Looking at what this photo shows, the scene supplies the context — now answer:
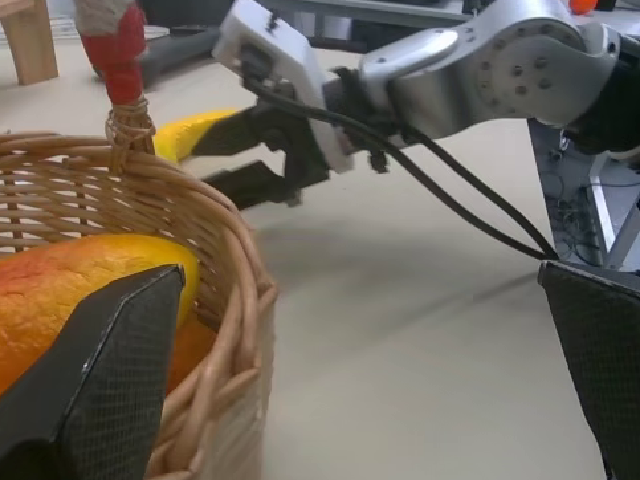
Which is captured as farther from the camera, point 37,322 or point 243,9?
point 243,9

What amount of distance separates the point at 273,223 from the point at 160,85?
0.376 metres

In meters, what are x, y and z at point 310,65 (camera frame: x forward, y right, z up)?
(0.293, -0.005, 0.097)

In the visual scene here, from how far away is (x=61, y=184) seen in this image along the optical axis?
229 millimetres

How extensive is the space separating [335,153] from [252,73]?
68 mm

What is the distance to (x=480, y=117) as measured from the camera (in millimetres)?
308

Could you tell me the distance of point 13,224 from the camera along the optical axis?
23.5 centimetres

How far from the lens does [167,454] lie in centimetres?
10.8

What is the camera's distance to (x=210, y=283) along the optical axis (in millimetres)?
210

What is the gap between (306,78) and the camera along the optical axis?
287 millimetres

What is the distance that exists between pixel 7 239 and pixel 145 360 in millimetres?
198

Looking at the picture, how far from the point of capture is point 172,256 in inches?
7.42

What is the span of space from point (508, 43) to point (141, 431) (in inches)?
10.64

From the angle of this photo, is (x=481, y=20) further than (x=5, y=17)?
No

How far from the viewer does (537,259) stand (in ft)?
1.203

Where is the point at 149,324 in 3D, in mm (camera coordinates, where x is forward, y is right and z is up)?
(82, -27, -13)

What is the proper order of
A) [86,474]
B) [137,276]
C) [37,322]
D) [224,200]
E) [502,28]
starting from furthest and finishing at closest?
[502,28]
[224,200]
[37,322]
[137,276]
[86,474]

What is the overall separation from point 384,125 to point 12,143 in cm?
19.6

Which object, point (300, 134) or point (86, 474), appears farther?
point (300, 134)

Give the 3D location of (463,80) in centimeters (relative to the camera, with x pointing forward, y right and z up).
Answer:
(29.1, 7.9, 8.8)

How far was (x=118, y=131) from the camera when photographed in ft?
0.673

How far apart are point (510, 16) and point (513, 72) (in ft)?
0.094

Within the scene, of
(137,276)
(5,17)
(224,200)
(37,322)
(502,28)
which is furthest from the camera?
(5,17)
